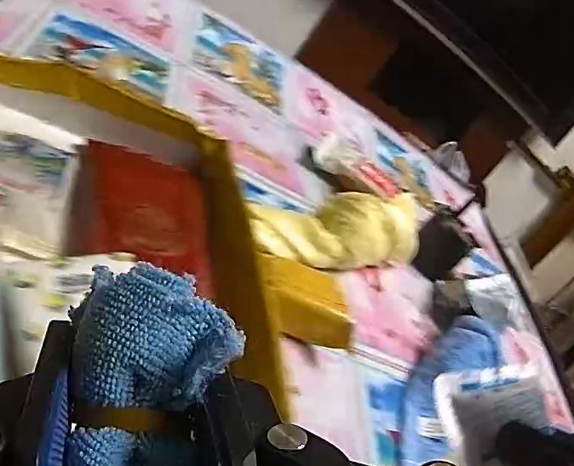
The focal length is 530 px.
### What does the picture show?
A gripper holds a textured blue cloth by a yellow-rimmed box on a table with a colourful patterned cover, with various items scattered beyond it.

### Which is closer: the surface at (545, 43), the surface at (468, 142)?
That would be the surface at (545, 43).

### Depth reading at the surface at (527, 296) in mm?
Looks like 763mm.

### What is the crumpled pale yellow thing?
It looks like a bunched-up yellow cloth.

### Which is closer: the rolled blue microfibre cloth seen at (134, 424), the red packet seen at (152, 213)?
The rolled blue microfibre cloth is in front.

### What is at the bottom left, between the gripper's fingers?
A bunched blue cloth

